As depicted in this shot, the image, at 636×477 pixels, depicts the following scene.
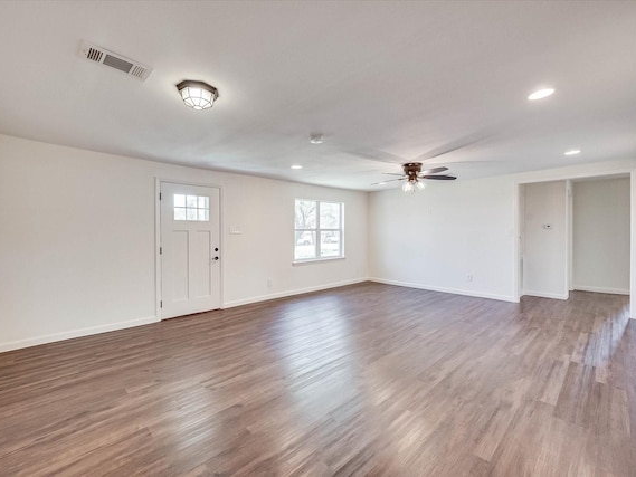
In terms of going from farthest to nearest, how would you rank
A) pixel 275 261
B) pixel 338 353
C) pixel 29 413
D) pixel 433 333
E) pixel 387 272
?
pixel 387 272 → pixel 275 261 → pixel 433 333 → pixel 338 353 → pixel 29 413

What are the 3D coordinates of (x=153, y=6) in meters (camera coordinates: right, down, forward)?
(-0.74, -1.04, 1.37)

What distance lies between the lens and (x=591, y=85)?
7.22 feet

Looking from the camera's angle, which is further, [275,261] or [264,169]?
[275,261]

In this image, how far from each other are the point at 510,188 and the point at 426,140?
3165 millimetres

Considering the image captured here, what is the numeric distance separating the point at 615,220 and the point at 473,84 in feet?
21.2

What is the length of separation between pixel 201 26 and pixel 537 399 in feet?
10.9

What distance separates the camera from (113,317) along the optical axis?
156 inches

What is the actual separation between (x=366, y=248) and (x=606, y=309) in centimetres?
450

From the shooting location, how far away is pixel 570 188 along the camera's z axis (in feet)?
20.3

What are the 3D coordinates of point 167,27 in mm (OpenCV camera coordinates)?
(-749, -1046, 1512)

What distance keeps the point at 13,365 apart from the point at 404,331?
13.7 feet

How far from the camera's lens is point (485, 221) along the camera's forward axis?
19.5 ft

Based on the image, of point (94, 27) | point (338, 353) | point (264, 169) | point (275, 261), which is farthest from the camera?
point (275, 261)

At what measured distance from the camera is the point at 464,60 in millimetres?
1847

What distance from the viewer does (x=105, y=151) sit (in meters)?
3.78

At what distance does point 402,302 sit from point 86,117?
5102 millimetres

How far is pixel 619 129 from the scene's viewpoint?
3144 millimetres

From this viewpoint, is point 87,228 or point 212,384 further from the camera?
point 87,228

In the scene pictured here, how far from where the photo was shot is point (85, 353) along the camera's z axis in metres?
3.21

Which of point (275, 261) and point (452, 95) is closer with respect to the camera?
point (452, 95)

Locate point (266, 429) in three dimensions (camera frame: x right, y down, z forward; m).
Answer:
(-0.34, 1.24, 2.00)

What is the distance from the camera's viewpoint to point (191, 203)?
4.75 metres
